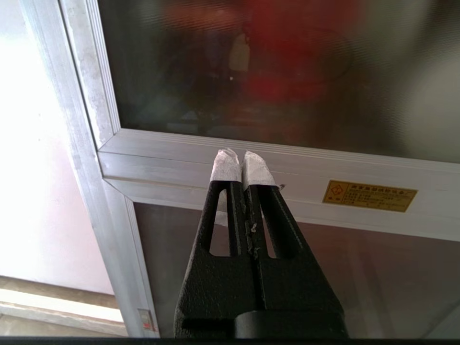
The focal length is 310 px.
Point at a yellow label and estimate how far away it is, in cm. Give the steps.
Location: (369, 195)
Endpoints: (326, 191), (411, 201)
Size in the image = √((411 − 326)² + (201 − 191)²) = 86 px
Real size ≈ 9.0 cm
Distance = focal length × real size / size in the image = 310 × 9.0 / 86 = 32.4 cm
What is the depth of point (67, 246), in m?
0.855
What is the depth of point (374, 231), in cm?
35.4
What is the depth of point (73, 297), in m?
0.999
